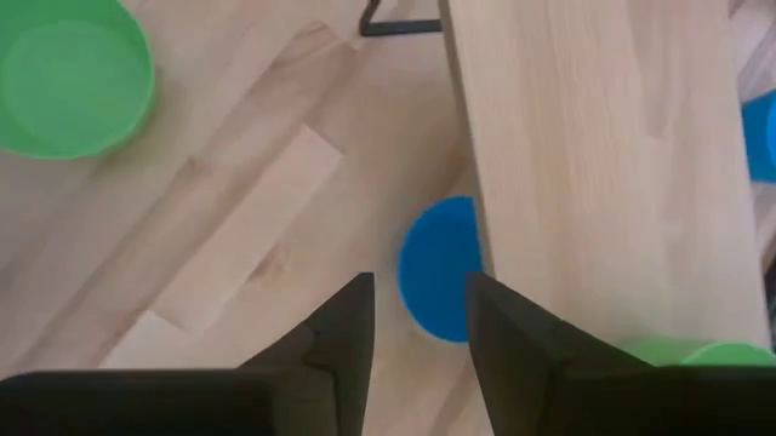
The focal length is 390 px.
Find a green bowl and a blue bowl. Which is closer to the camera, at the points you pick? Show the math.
Green bowl: at (76, 61), depth ≈ 28.2 cm
Blue bowl: at (440, 258), depth ≈ 35.4 cm
Compare the depths: 28.2 < 35.4
Closer to the camera: green bowl
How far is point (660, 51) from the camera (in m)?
0.24
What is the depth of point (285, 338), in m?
0.07
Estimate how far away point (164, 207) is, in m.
0.30
